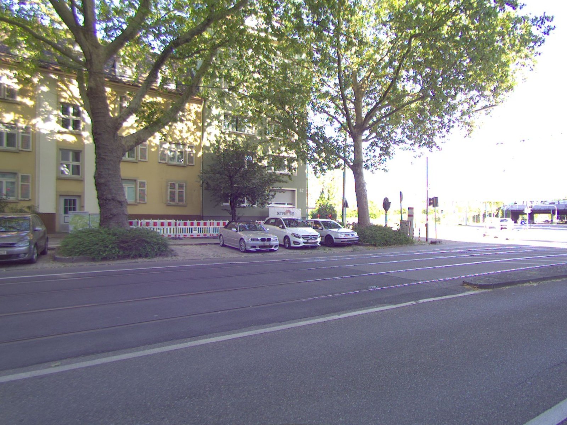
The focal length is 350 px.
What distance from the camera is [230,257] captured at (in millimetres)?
12265

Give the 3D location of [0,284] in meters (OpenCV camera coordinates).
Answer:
(-5.58, 1.38, 7.12)

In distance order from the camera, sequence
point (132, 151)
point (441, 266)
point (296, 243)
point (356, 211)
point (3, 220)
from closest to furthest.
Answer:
point (441, 266), point (3, 220), point (296, 243), point (356, 211), point (132, 151)

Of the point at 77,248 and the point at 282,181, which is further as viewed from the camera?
the point at 282,181

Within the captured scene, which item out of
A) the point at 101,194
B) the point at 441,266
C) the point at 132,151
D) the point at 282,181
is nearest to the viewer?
the point at 441,266

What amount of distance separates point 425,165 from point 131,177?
20.8 meters

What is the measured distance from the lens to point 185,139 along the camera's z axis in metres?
27.4

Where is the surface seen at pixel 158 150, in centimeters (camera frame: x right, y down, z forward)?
(-928, -443, 2638)

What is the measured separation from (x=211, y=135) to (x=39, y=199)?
12081 mm

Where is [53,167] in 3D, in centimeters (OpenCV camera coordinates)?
(-1467, -278, 2297)

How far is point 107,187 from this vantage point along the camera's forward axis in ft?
45.6

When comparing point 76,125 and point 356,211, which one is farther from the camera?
point 76,125

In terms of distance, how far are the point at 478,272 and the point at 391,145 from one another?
16356 millimetres

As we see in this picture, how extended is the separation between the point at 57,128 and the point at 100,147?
39.6 ft

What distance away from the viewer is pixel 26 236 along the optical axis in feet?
37.7

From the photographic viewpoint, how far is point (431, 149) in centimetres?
2583

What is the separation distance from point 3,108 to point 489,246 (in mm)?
28404

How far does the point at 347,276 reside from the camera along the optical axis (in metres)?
8.18

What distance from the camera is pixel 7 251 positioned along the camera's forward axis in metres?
10.9

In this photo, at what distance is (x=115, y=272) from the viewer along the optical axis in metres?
8.71

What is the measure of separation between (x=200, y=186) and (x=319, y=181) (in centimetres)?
3887

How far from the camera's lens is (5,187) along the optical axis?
2211 cm
